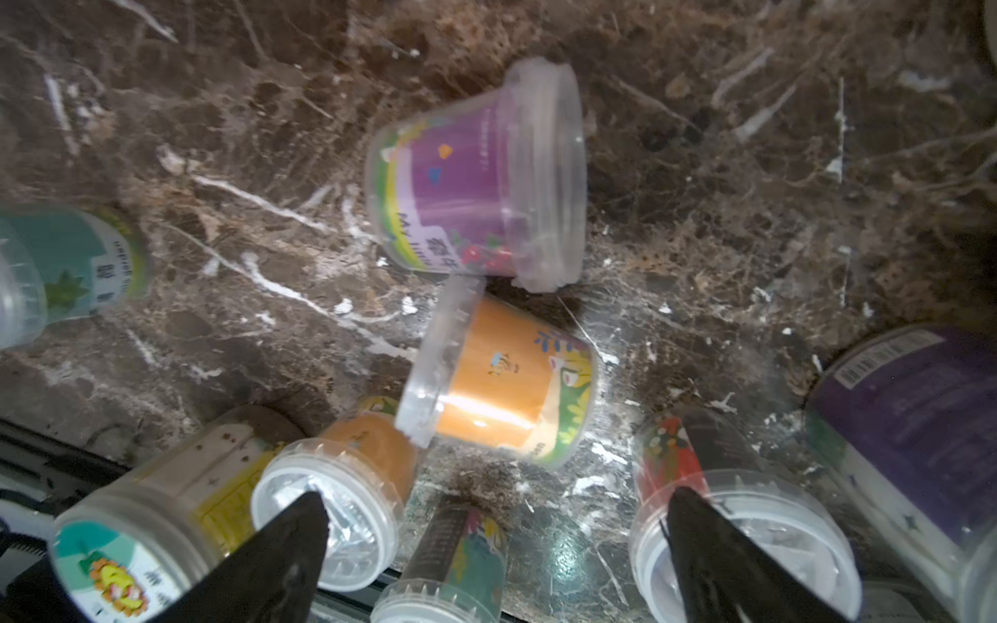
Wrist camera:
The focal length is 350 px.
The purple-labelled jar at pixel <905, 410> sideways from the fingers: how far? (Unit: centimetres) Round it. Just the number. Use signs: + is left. -14
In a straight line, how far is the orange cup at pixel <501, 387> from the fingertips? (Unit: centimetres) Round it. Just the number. 4
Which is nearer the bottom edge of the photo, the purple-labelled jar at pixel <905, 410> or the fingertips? the fingertips
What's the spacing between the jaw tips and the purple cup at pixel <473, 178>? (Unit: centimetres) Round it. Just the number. 9
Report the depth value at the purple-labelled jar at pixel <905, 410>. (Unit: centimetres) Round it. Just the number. 12
